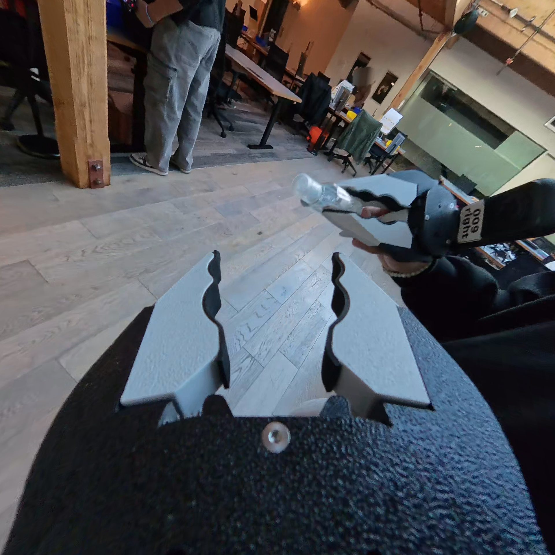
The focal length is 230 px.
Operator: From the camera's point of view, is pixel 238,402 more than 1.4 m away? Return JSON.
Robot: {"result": false}
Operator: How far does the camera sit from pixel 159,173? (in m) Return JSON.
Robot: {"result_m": 1.90}
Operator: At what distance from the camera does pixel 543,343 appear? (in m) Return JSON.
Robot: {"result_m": 0.23}
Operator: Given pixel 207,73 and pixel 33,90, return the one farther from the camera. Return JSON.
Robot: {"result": "pixel 207,73"}
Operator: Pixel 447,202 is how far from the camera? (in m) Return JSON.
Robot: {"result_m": 0.25}
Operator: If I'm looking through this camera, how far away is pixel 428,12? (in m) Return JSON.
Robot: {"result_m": 4.97}
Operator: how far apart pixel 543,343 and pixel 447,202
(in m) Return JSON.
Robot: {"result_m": 0.17}
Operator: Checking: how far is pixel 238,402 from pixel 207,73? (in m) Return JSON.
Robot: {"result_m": 2.11}
